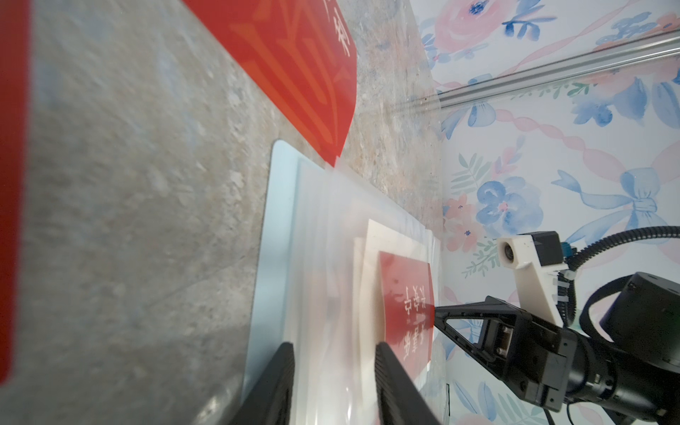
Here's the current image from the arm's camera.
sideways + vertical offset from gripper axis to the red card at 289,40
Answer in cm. Move 1.9 cm to the left and 10.5 cm up.
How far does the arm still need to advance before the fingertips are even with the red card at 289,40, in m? Roughly 0.058 m.
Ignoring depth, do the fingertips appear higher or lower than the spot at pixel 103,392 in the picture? The fingertips are higher in the picture.
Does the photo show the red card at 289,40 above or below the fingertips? In the photo, the red card at 289,40 is above the fingertips.
